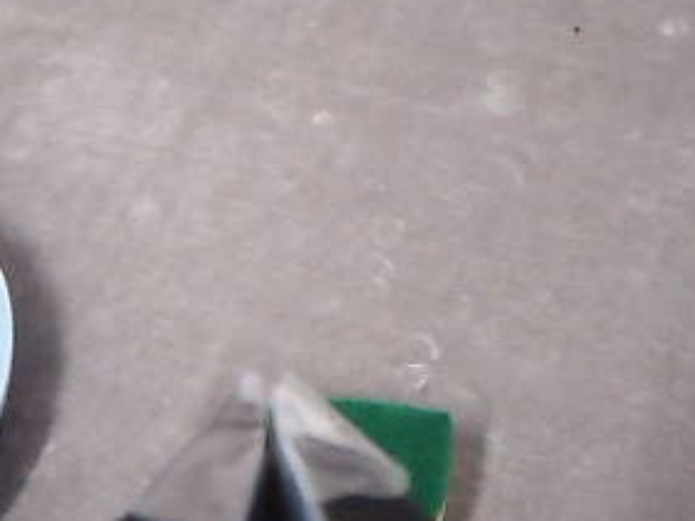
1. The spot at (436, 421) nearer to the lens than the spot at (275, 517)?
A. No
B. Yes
A
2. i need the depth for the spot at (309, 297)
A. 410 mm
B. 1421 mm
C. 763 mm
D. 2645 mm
A
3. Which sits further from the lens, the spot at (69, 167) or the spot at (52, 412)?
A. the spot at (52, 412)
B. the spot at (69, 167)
B
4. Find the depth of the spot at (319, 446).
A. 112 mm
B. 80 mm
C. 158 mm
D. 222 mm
A
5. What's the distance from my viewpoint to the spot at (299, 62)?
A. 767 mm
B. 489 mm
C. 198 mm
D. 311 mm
B
